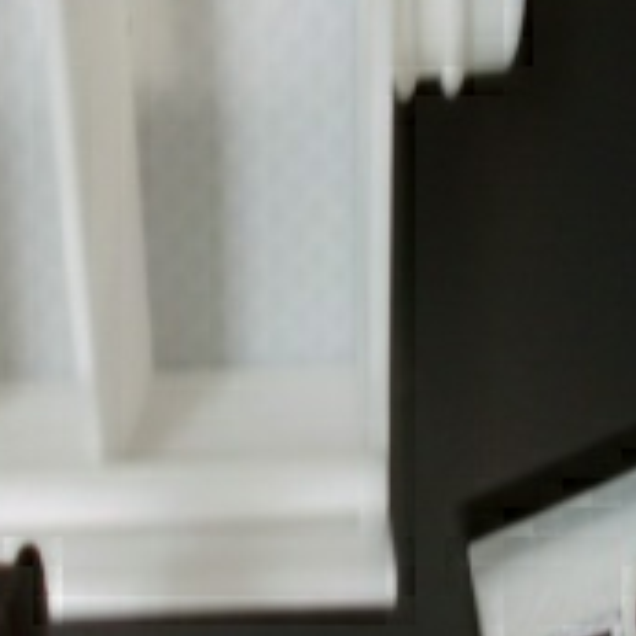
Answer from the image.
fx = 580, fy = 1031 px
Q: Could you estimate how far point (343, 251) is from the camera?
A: roughly 16.0 centimeters
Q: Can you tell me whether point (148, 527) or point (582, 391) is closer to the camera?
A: point (148, 527)
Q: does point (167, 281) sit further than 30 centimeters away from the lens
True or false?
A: false
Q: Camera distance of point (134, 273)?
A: roughly 15.0 centimeters
